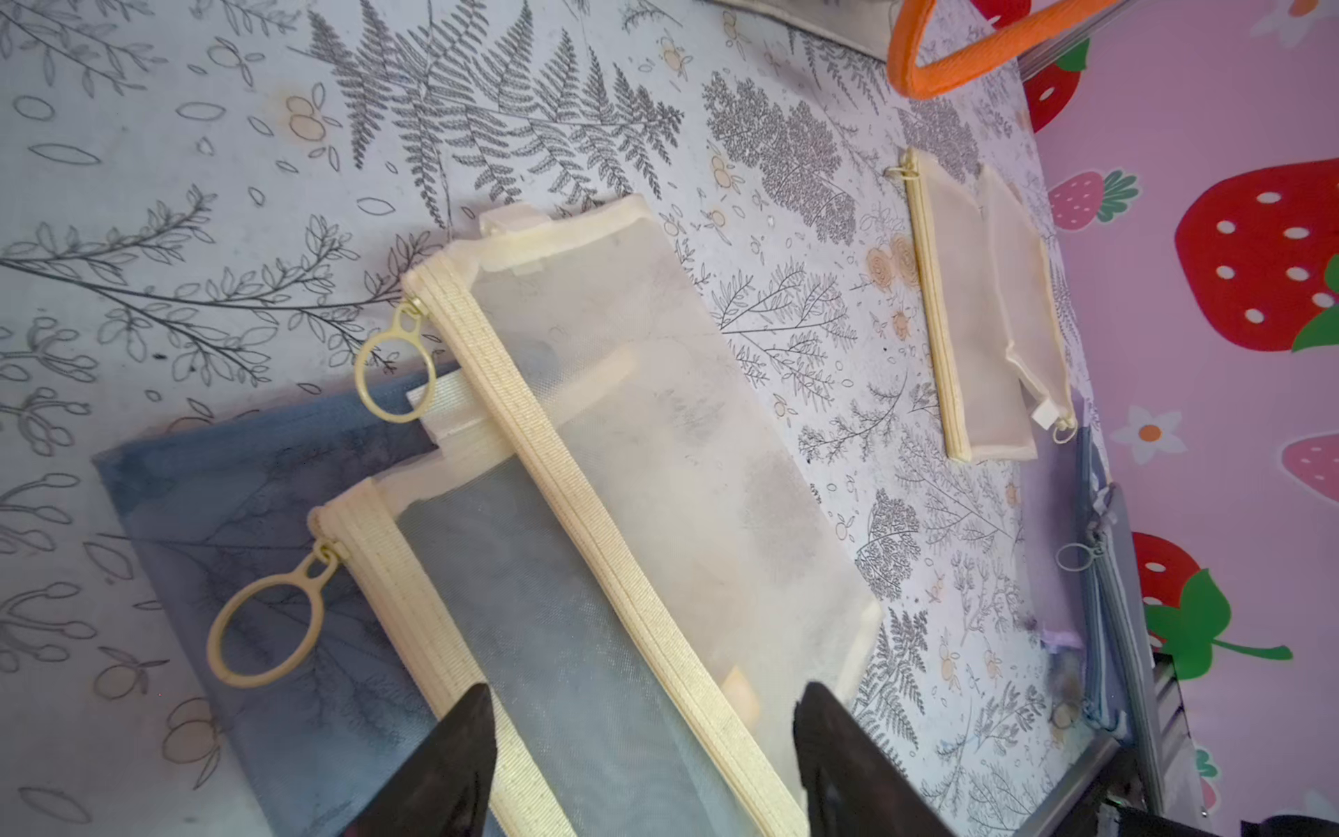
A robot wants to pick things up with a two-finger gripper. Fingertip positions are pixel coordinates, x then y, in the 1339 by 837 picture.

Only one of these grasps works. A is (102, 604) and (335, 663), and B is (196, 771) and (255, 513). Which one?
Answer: B

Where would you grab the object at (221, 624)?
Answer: [[187, 769], [261, 516]]

